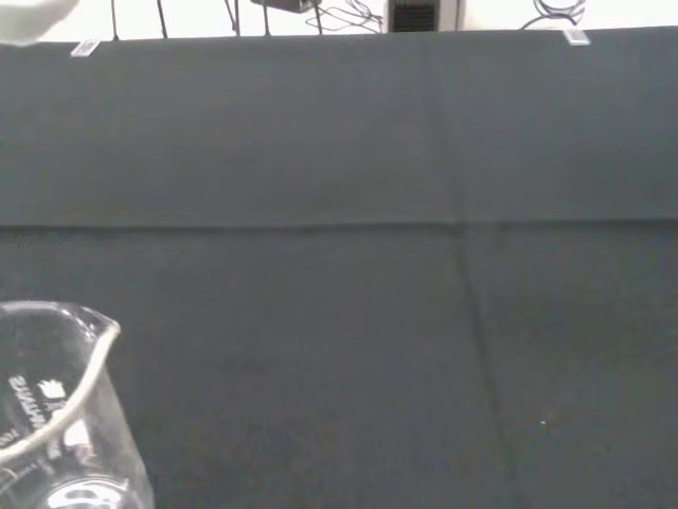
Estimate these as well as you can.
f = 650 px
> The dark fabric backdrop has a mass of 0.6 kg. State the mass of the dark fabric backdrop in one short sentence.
The dark fabric backdrop has a mass of 0.6 kg.
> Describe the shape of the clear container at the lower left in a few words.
Cylindrical with a pouring spout
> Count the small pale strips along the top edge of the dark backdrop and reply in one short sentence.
There are two small pale strips along the top edge.
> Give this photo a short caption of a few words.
Glass beaker against a dark backdrop
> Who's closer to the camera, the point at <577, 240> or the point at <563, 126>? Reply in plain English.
Between the point at <577, 240> and the point at <563, 126>, the one closer to the camera is the point at <577, 240>.
